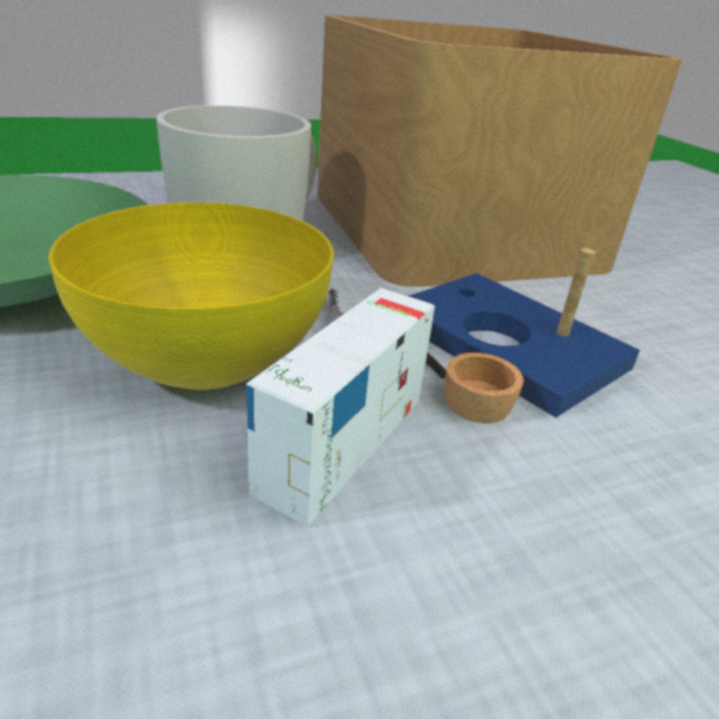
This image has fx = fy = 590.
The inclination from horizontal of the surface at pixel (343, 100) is 90°.
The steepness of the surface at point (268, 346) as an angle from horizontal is 71°.
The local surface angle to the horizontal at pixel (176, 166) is 88°.
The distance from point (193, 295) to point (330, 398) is 153 mm.
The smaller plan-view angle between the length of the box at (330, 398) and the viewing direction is 27°.
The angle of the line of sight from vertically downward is 58°.
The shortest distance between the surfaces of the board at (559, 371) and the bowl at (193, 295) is 57 mm.
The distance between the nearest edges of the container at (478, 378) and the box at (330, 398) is 11 mm.
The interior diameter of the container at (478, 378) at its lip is 27 mm.
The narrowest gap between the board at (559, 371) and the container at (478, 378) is 5 mm.
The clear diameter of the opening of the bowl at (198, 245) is 113 mm.
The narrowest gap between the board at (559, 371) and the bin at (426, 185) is 9 mm.
